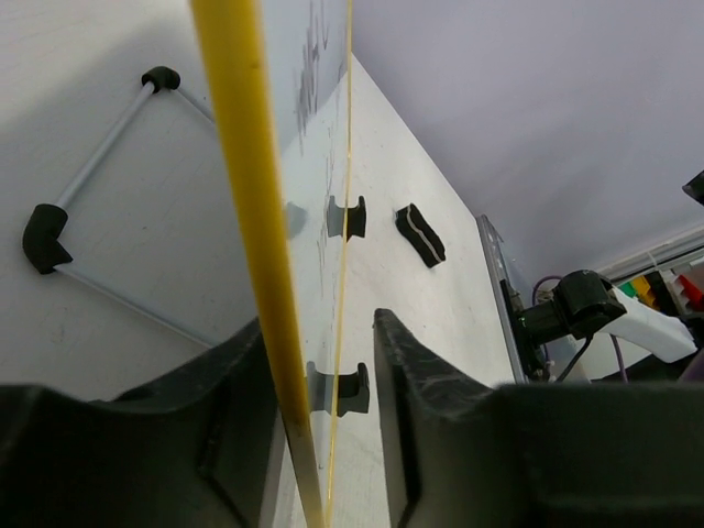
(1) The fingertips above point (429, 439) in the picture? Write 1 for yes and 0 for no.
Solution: 1
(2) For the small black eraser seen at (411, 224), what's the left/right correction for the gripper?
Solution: 7.6 cm to the right
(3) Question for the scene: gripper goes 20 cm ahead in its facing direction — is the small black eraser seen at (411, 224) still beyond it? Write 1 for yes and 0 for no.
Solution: 1
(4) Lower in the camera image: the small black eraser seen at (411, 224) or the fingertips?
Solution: the fingertips
